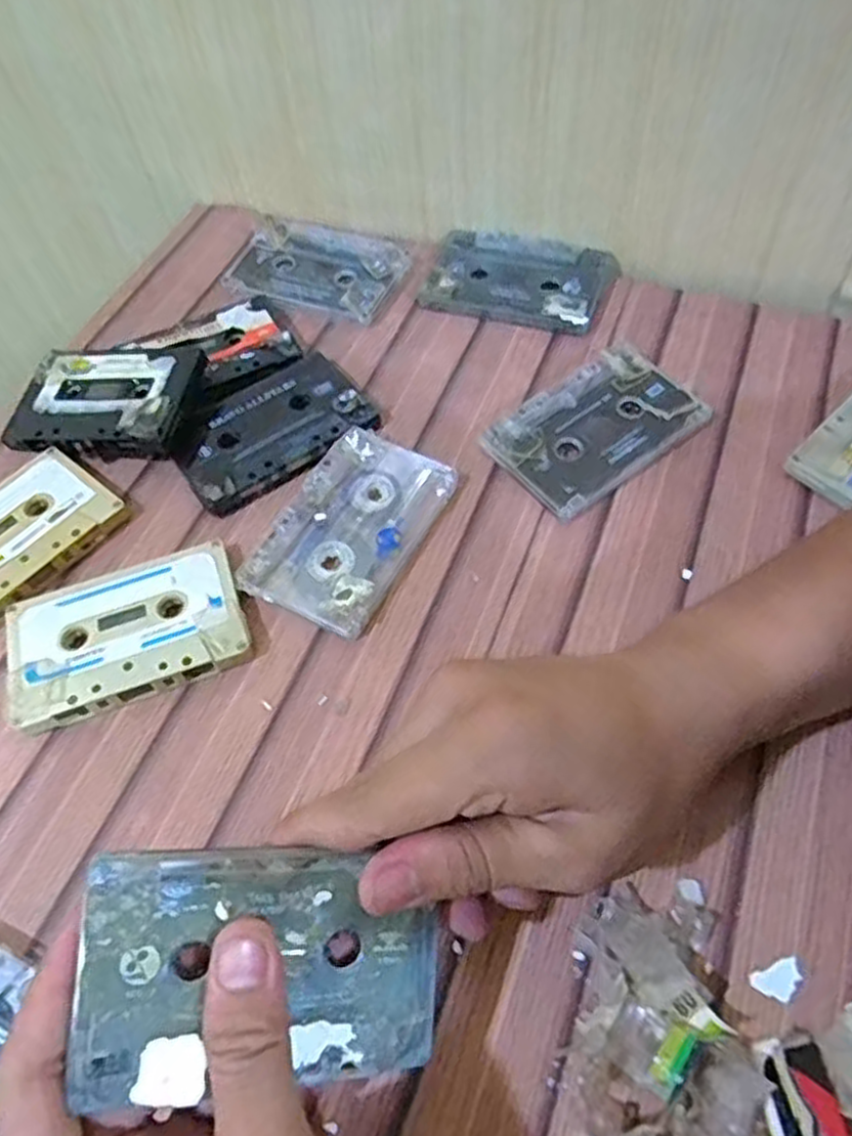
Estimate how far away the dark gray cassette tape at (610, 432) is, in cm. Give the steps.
Endpoints: (519, 483), (667, 376)
Actual size ≈ 9.1 cm
Size in the image = √((667 - 519)² + (483 - 376)²) = 183 px
Focal length ≈ 770 px
Depth = focal length · actual size / size in the image = 770 · 9.1 / 183 = 38.3 cm
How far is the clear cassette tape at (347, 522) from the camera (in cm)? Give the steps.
Endpoints: (402, 446), (292, 612)
Actual size ≈ 9.4 cm
Size in the image = √((402 - 292)² + (612 - 446)²) = 199 px
Depth = focal length · actual size / size in the image = 770 · 9.4 / 199 = 36.4 cm
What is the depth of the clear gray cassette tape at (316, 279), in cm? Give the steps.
Endpoints: (242, 252), (397, 287)
Actual size ≈ 9.6 cm
Size in the image = √((397 - 242)² + (287 - 252)²) = 159 px
Depth = focal length · actual size / size in the image = 770 · 9.6 / 159 = 46.5 cm
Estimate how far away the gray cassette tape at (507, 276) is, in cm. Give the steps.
Endpoints: (433, 264), (605, 297)
Actual size ≈ 10.1 cm
Size in the image = √((605 - 433)² + (297 - 264)²) = 175 px
Depth = focal length · actual size / size in the image = 770 · 10.1 / 175 = 44.4 cm
